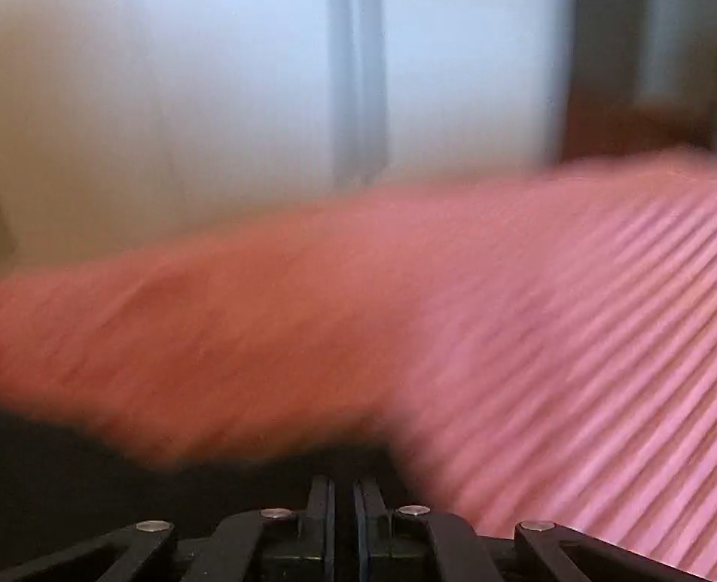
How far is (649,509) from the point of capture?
167mm

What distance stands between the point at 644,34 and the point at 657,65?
152 mm

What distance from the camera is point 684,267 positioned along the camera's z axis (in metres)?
0.284

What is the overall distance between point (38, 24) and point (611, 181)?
1.132 meters

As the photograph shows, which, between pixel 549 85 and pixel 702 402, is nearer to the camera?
pixel 702 402

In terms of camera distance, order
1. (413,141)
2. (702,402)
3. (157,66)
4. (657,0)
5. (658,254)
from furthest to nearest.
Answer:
(657,0), (413,141), (157,66), (658,254), (702,402)

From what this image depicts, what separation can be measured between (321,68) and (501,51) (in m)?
0.488

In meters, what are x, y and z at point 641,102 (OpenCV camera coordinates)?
(1.257, -0.874, 2.229)

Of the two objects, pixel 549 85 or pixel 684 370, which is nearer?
pixel 684 370

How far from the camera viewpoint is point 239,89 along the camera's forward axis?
1218 mm

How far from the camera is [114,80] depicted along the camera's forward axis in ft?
3.580

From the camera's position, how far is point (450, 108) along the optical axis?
1.430 m

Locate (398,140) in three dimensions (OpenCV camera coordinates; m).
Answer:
(0.105, -0.392, 1.439)

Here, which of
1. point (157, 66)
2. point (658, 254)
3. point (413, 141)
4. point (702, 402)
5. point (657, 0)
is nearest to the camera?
point (702, 402)

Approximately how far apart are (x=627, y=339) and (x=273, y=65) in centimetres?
115.7

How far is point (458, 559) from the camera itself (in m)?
0.075

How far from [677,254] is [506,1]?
1258 millimetres

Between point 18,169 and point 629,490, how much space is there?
1313 millimetres

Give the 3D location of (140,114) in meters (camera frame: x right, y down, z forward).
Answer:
(-0.477, -0.402, 1.159)

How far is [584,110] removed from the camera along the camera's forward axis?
6.960ft

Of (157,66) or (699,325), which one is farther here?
(157,66)

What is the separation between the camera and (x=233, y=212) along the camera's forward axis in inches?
54.43

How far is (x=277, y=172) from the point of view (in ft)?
4.497
